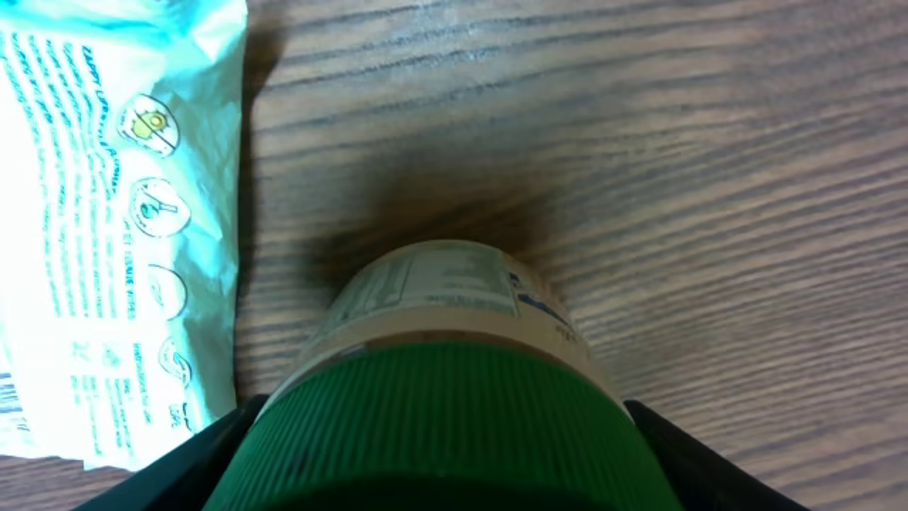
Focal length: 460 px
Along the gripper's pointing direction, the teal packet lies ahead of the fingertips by 2.1 centimeters.
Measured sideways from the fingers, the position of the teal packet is 6.2 centimeters left.
